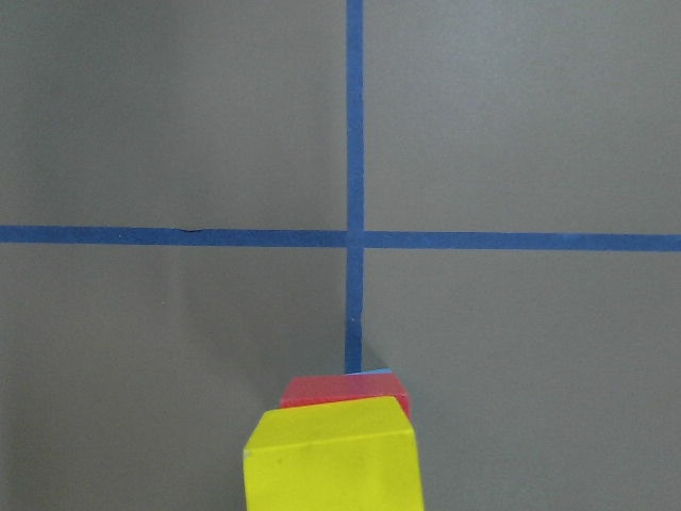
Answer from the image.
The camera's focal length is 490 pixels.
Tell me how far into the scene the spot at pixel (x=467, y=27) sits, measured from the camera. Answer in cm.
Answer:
29.3
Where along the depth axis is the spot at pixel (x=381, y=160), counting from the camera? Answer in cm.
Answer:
28.9
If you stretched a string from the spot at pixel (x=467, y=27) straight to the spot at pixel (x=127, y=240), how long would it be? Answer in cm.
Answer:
23.6
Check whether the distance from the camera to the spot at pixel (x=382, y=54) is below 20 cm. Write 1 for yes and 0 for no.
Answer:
0
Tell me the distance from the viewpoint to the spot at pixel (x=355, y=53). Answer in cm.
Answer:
29.2
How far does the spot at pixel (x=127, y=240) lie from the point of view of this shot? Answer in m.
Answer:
0.286
